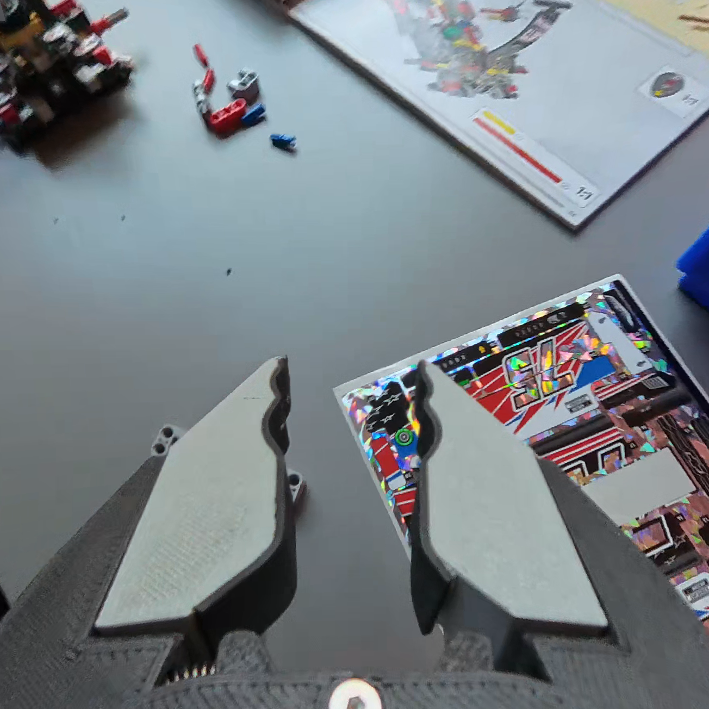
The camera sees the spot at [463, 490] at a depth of eight centimetres.
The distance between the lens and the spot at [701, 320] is twenty-two centimetres.
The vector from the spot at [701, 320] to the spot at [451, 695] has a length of twenty-five centimetres.
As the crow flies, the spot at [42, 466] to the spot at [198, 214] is sixteen centimetres.
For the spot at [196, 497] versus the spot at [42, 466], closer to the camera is the spot at [196, 497].
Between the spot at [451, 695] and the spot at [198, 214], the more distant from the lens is the spot at [198, 214].
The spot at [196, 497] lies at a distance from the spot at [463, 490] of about five centimetres.
